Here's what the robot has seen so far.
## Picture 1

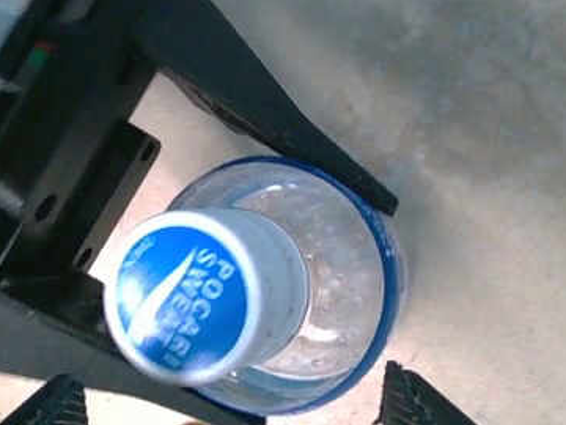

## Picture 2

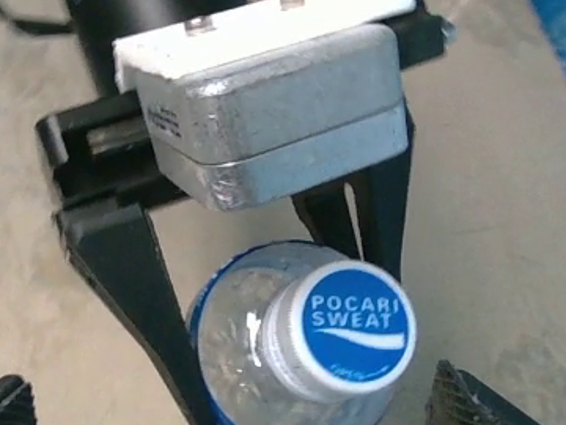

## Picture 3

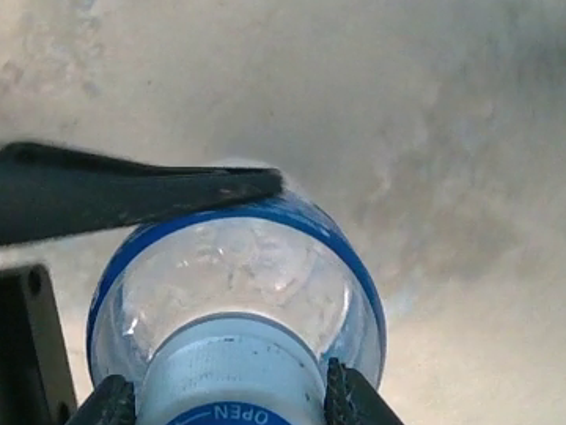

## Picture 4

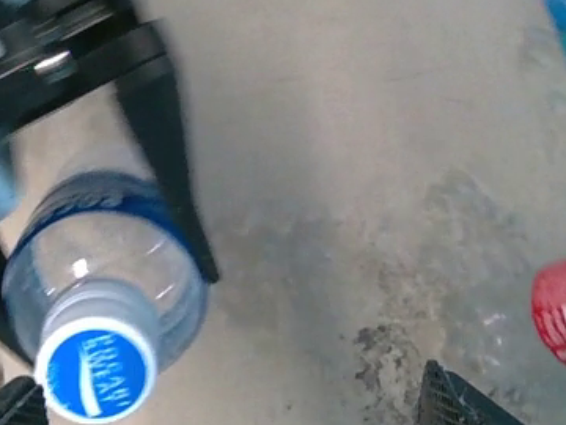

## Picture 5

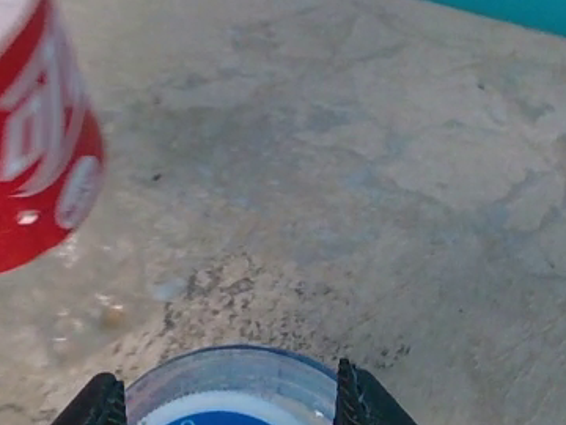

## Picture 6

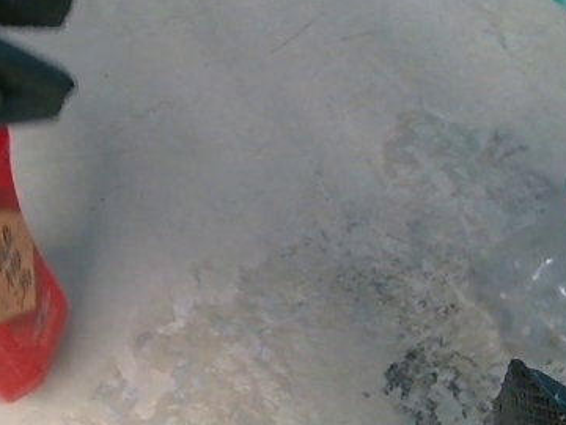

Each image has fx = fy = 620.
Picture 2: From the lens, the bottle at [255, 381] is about 7 inches away.
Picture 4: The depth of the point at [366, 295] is 19 inches.
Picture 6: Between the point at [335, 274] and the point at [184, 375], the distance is 4 inches.
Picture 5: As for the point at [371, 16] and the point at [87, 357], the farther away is the point at [371, 16].
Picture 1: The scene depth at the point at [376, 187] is 6 inches.
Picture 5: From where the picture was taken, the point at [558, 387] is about 10 inches away.
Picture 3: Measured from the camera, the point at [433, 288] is 13 inches away.
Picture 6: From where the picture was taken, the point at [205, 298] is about 13 inches away.
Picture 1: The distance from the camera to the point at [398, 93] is 10 inches.
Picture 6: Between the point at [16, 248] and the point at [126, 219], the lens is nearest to the point at [16, 248].
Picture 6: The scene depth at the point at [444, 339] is 14 inches.
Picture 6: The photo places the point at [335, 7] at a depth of 18 inches.
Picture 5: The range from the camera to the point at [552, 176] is 12 inches.
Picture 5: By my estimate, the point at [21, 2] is 4 inches from the camera.
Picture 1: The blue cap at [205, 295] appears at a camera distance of 4 inches.
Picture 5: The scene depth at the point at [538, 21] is 14 inches.
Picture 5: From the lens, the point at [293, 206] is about 11 inches away.
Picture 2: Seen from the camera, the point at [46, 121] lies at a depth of 6 inches.
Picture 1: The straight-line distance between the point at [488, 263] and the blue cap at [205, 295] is 7 inches.
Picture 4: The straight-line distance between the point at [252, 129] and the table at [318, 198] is 3 inches.
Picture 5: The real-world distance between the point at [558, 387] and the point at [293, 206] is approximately 5 inches.
